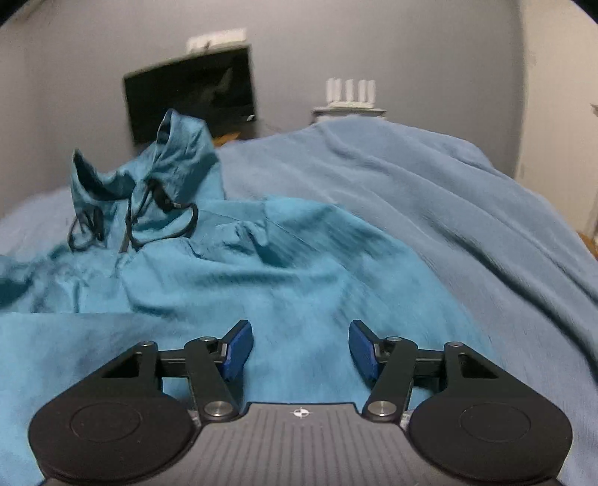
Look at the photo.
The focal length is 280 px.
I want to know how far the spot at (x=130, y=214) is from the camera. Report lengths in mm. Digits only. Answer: 364
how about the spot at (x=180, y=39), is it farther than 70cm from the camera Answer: Yes.
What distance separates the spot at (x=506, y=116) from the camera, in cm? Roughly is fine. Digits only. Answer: 165
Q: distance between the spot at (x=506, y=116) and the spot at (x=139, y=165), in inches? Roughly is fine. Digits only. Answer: 104
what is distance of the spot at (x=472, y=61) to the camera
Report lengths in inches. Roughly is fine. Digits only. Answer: 56
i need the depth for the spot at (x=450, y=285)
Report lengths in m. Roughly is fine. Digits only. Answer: 0.26
